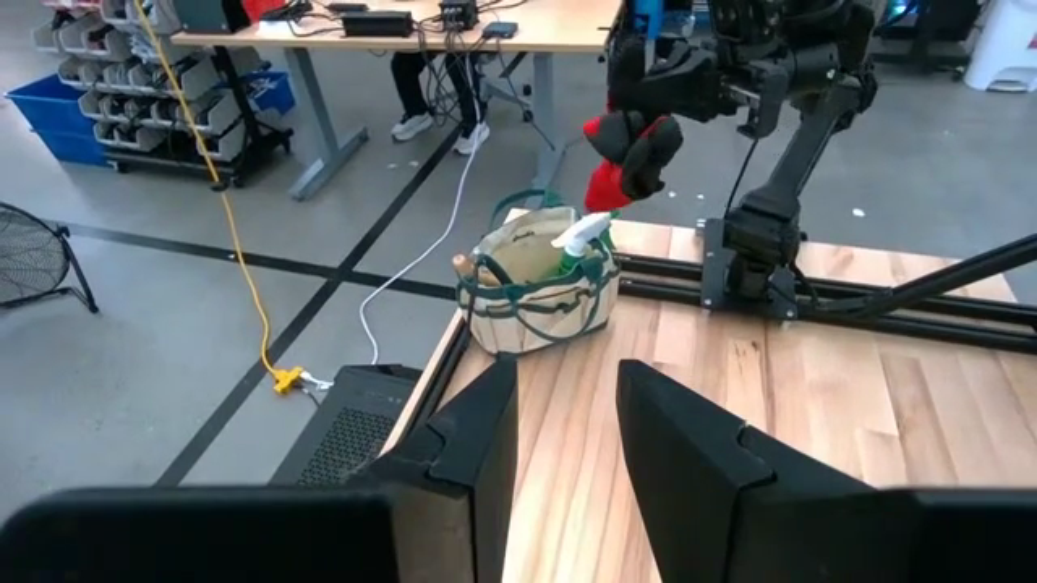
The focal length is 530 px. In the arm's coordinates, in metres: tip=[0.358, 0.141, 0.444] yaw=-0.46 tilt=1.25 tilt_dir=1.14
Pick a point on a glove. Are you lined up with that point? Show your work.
Glove: at (629, 149)
Going straight down, the gripper lands: below the picture
Offset right in the picture ~ 0.071 m
Offset up in the picture ~ 0.355 m
Picture right, in the arm's axes = (cos(yaw), sin(yaw)) = (cos(-0.46), sin(-0.46)) = (0.896, -0.444)
Picture up, in the arm's axes = (-sin(yaw), cos(yaw)) = (0.444, 0.896)
Move = offset right * picture right + offset up * picture up = 0.071 * (0.896, -0.444) + 0.355 * (0.444, 0.896) = (0.221, 0.287) m
Goal = tip + move = (0.358, 0.141) + (0.221, 0.287) = (0.579, 0.428) m
Distance to move = sqrt(0.221**2 + 0.287**2) = 0.362 m
Lined up (within 0.02 m)? 0.362 >= 0.02, so no
